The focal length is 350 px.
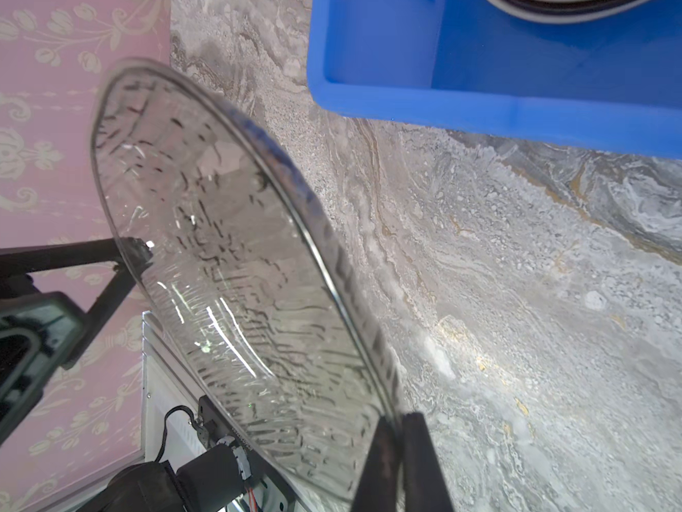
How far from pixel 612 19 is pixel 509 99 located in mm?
107

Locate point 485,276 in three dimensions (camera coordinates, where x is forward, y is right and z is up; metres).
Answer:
(0.219, 0.098, -0.012)

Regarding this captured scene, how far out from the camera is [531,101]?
102mm

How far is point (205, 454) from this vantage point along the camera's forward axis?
45.8 cm

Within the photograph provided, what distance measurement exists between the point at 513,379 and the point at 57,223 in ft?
1.970

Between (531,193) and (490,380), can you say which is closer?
(531,193)

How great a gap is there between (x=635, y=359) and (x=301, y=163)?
0.287 meters

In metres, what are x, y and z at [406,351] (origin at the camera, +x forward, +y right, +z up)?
(0.274, 0.054, -0.070)

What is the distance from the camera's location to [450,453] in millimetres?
259

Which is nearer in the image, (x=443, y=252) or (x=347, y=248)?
(x=443, y=252)

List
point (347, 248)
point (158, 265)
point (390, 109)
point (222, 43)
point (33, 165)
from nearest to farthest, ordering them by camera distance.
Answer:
point (390, 109) < point (158, 265) < point (347, 248) < point (222, 43) < point (33, 165)

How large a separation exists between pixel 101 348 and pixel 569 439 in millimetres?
686

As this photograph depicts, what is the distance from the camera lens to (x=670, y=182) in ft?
0.474

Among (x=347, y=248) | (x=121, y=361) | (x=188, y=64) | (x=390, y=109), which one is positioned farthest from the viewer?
(x=121, y=361)

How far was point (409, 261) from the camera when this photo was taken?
0.855 feet

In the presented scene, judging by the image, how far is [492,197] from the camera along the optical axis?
20.8cm

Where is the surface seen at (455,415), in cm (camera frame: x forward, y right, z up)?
(25.1, 8.6, -10.9)

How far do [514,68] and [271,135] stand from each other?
0.797ft

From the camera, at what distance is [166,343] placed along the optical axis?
61.7 centimetres

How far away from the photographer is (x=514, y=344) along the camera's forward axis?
0.212m

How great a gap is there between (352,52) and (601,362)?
0.208 meters

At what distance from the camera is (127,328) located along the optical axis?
659mm

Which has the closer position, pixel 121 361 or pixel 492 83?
pixel 492 83
